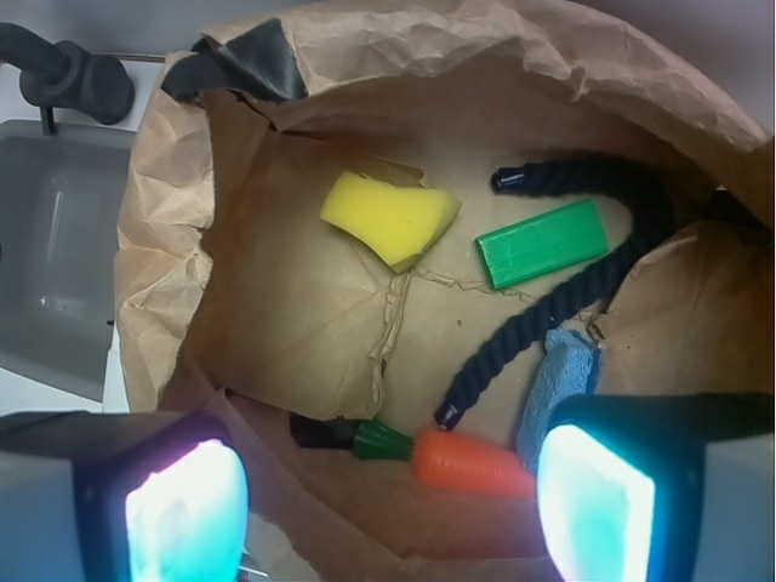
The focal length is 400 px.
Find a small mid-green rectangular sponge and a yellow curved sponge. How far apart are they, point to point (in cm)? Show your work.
Small mid-green rectangular sponge: pixel (546, 243), depth ≈ 20.1 cm
Yellow curved sponge: pixel (397, 221), depth ≈ 18.6 cm
Offset across the image ≈ 7.7 cm
Depth offset = 20.1 − 18.6 = 1.5 cm
Total distance = √(offset across the image² + depth offset²) = √(7.7² + 1.5²) = 7.8 cm
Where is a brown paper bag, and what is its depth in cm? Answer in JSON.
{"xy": [273, 309], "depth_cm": 22.9}
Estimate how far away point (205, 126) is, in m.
0.106
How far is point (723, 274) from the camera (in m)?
0.188
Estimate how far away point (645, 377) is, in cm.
20.7
